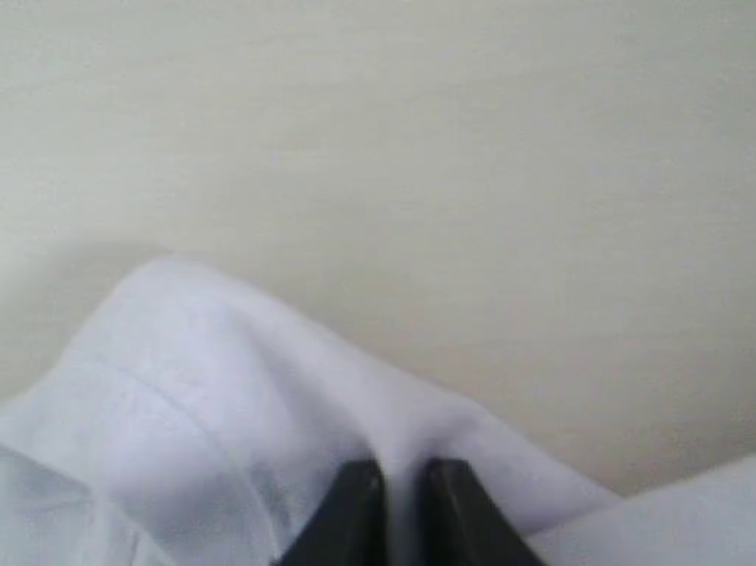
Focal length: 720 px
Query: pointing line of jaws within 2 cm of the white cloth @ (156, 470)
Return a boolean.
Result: false
